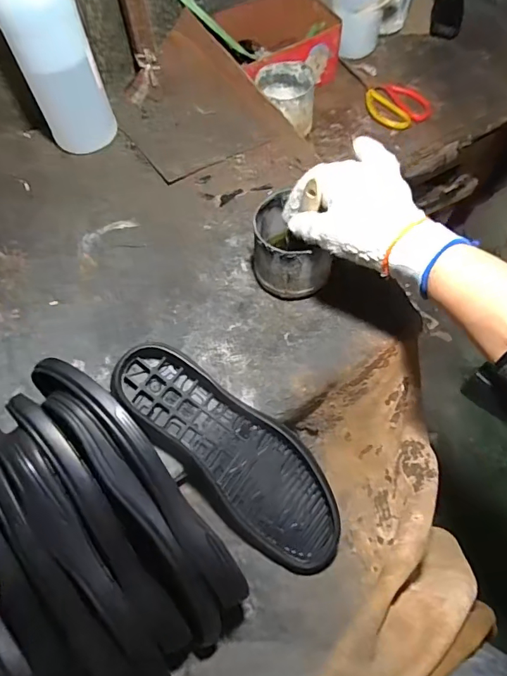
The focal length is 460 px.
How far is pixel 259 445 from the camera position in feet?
1.524

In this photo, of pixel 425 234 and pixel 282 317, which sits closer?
pixel 425 234

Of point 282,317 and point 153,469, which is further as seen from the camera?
point 282,317

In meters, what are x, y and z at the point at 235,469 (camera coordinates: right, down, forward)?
(-0.018, 0.133, 0.455)

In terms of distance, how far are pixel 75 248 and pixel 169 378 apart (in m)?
0.244

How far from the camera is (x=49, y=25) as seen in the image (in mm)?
539

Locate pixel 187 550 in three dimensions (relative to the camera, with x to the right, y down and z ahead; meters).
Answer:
(-0.055, 0.179, 0.378)

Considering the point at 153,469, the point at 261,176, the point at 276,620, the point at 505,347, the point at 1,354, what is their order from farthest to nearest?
the point at 261,176 > the point at 1,354 > the point at 276,620 > the point at 153,469 > the point at 505,347

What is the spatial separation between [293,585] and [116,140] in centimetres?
63.3

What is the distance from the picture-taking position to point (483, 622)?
44.2 cm

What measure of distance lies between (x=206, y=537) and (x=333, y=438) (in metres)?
0.213

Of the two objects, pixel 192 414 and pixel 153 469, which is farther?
pixel 192 414

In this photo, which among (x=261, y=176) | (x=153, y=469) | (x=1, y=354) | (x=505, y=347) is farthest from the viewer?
(x=261, y=176)

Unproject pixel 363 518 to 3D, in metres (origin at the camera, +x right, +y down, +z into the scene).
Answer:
(0.124, 0.204, 0.507)

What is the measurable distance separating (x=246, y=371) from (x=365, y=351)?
0.434 ft

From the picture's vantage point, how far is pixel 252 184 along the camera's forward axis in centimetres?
63.3

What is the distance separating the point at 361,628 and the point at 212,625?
0.130 metres

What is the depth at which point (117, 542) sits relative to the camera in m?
0.365

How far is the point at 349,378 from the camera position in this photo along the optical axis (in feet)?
1.639

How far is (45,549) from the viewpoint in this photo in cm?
34.4

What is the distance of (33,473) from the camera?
34.1 cm

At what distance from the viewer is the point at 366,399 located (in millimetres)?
523

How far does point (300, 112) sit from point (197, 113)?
0.505 feet
